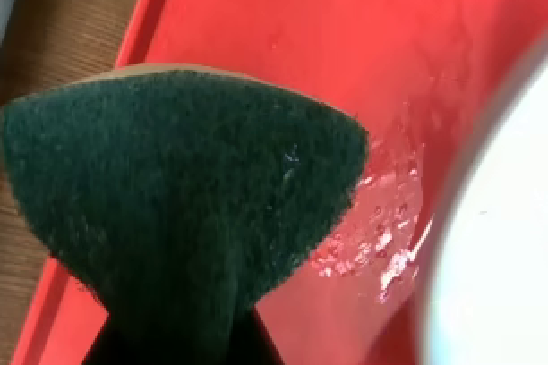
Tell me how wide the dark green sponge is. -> roughly 41 millimetres
